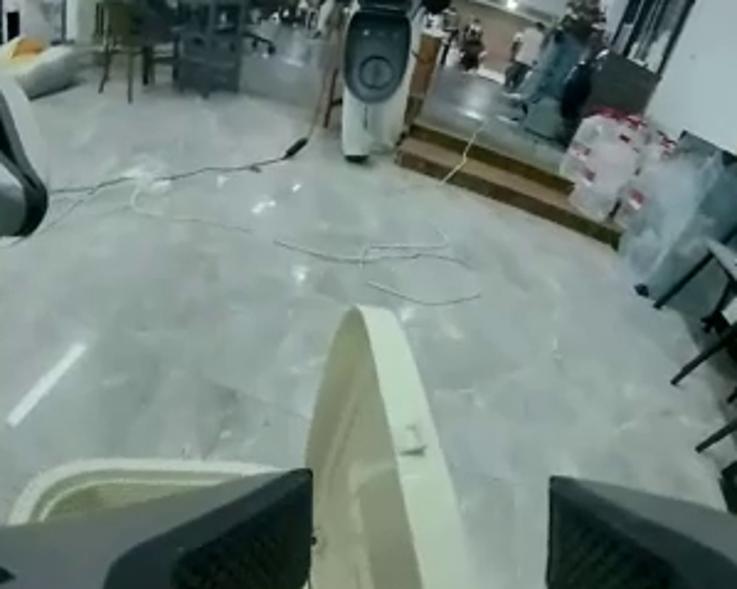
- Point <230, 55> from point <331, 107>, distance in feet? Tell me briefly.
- Looks like 3.3 feet.
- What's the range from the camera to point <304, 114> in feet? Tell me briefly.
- 8.5 feet from the camera.
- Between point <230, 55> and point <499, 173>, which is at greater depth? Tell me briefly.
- point <230, 55>
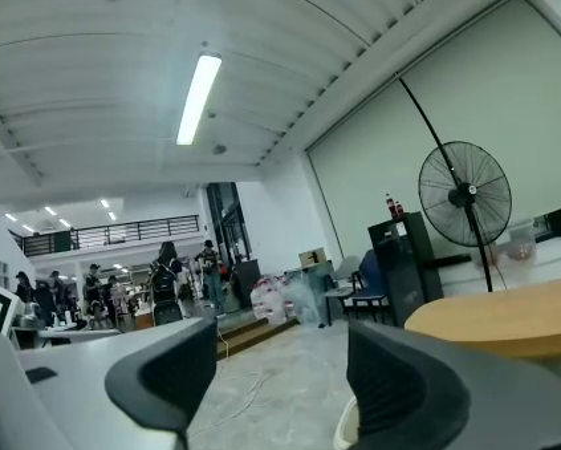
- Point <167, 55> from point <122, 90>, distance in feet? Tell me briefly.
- Looks like 2.0 feet.
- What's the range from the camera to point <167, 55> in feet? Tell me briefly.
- 4.3 feet from the camera.
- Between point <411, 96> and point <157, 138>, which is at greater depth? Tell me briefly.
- point <157, 138>
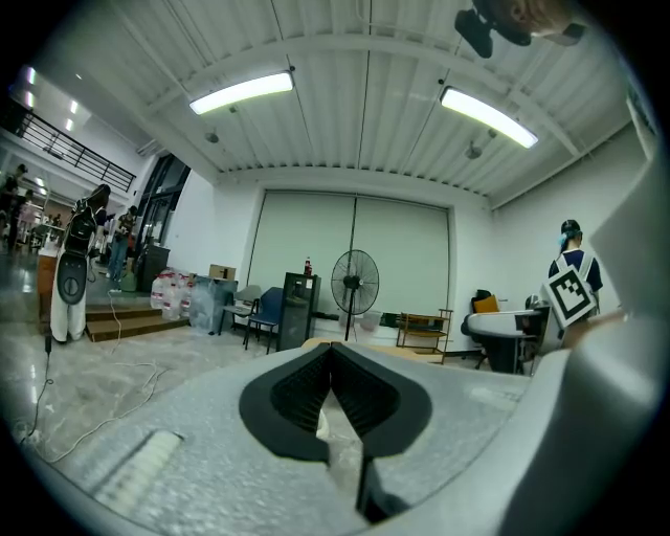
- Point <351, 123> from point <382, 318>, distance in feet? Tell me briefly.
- Looks like 9.3 feet.
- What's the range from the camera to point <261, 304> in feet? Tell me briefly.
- 7.1 feet from the camera.
